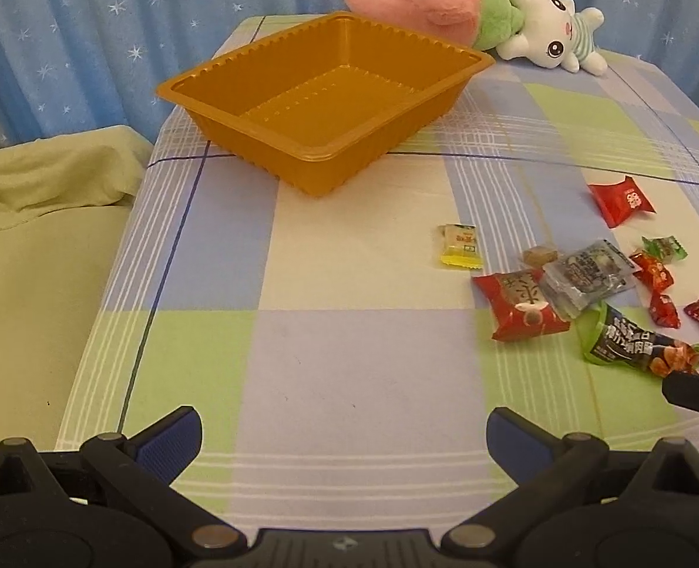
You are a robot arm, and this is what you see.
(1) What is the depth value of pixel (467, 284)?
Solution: 0.301m
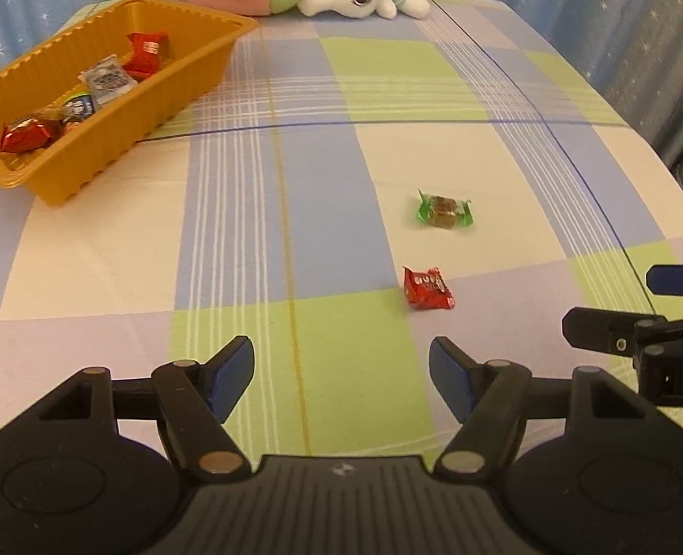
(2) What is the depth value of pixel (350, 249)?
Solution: 0.285m
